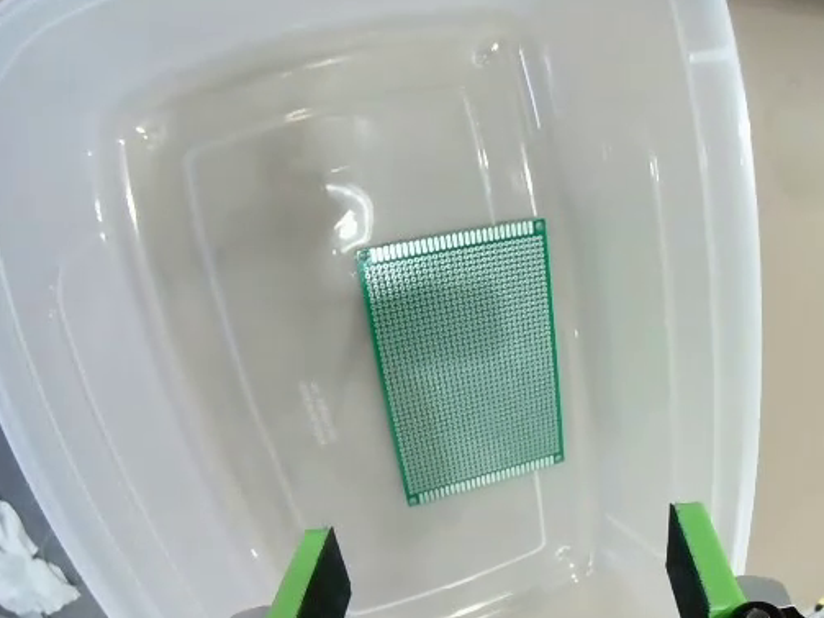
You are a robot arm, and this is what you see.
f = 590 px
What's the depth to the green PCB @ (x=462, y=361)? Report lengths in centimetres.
25.9 centimetres

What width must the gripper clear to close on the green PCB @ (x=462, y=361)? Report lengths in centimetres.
8.1 centimetres

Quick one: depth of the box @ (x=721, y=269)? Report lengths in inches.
6.9 inches

